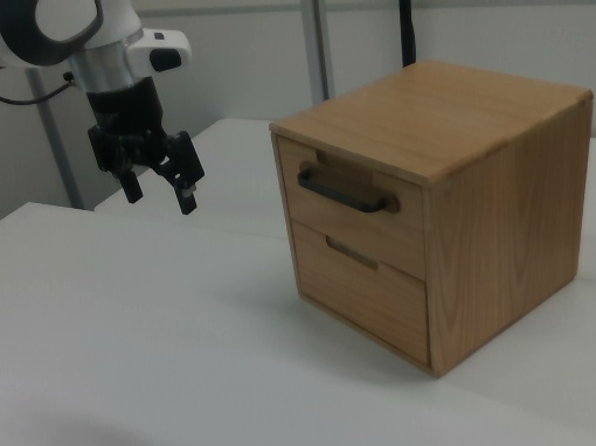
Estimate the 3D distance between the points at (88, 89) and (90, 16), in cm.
9.8
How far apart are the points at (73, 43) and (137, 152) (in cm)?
16.8
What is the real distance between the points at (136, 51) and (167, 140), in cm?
10.3
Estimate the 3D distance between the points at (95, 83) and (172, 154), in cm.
11.0
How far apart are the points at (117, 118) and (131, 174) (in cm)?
12.5
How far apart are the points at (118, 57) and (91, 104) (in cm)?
7.3
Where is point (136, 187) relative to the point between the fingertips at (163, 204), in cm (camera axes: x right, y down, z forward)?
-3.7, -2.4, 1.5
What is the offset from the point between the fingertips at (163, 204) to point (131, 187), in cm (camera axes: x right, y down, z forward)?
-4.2, -2.3, 0.8
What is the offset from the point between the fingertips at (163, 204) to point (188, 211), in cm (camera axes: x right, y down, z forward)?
3.7, 1.2, -3.0
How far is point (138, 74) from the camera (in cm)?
75.3
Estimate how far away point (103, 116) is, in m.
0.781
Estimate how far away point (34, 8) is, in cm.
62.6
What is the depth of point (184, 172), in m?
0.808
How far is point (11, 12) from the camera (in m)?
0.621
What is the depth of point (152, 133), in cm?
80.1
